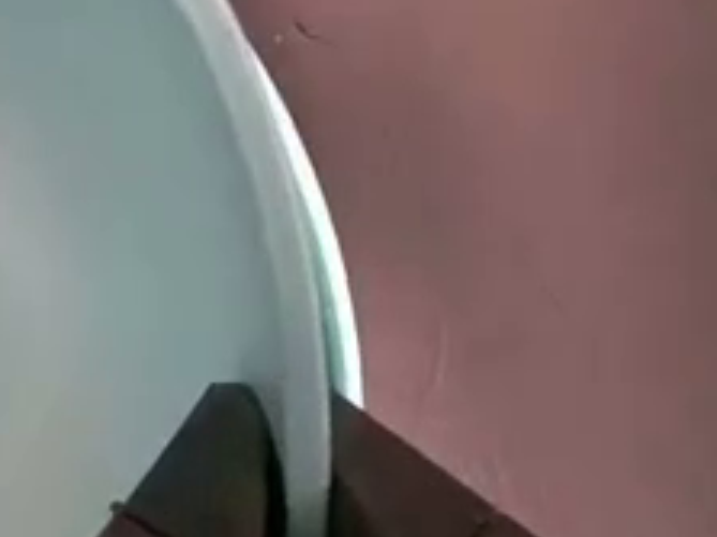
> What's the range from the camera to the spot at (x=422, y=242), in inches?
7.7
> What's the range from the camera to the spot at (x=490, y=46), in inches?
7.3
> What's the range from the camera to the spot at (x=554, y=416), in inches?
8.4
